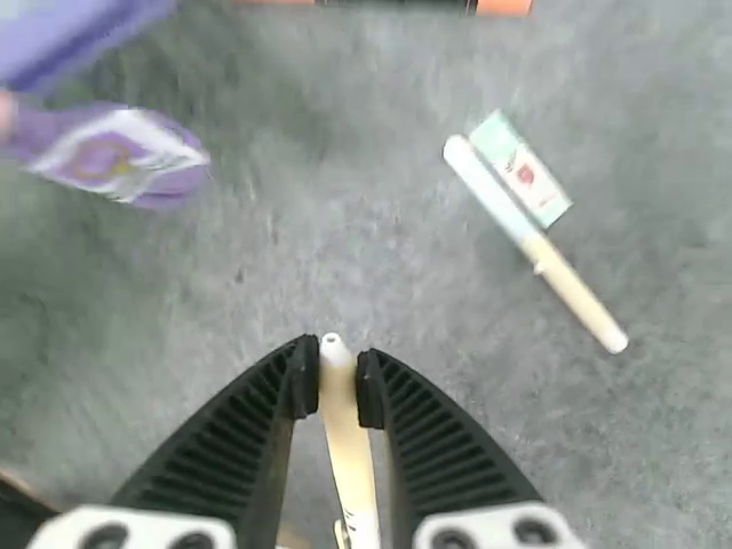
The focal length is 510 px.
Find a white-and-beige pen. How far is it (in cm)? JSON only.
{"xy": [547, 262], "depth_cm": 26.4}
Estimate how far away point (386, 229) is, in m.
0.261
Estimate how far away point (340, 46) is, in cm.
24.8
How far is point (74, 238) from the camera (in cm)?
25.2
